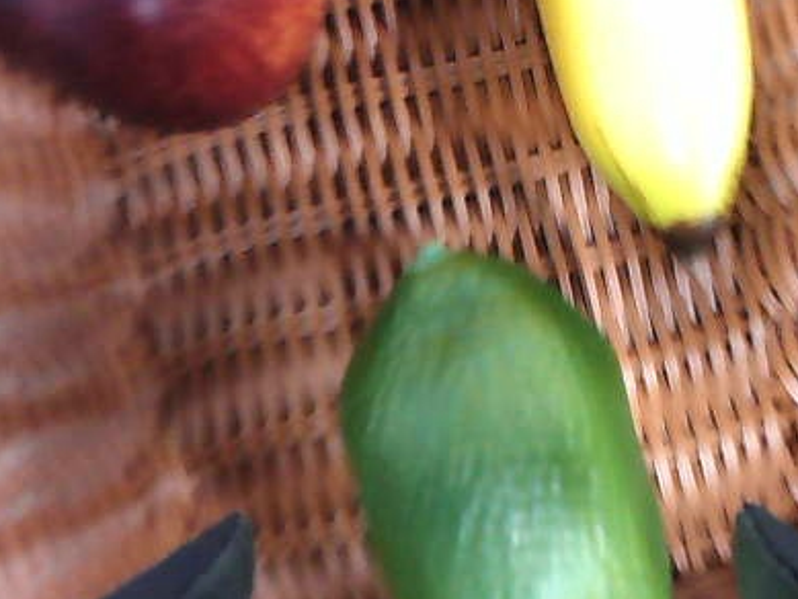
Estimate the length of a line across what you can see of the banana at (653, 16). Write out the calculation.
True size ≈ 3.7 cm
Opposite edges: (547, 37), (742, 0)
Size in pixels = √((742 − 547)² + (37 − 0)²) = 198 px
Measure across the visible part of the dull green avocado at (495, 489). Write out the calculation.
True size ≈ 4.9 cm
Opposite edges: (368, 525), (638, 449)
Size in pixels = √((638 − 368)² + (525 − 449)²) = 280 px
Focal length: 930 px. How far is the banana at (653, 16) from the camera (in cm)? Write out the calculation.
Depth = focal length × true size / size in pixels = 930 × 3.7 / 198 = 17.4 cm
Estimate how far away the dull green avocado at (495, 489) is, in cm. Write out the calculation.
Depth = focal length × true size / size in pixels = 930 × 4.9 / 280 = 16.3 cm
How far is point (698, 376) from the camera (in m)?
0.208
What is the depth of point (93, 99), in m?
0.167
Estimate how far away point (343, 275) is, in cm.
20.6
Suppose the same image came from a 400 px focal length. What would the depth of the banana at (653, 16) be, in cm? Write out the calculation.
Depth = focal length × true size / size in pixels = 400 × 3.7 / 198 = 7.5 cm
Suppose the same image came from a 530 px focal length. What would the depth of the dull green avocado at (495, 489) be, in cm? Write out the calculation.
Depth = focal length × true size / size in pixels = 530 × 4.9 / 280 = 9.3 cm
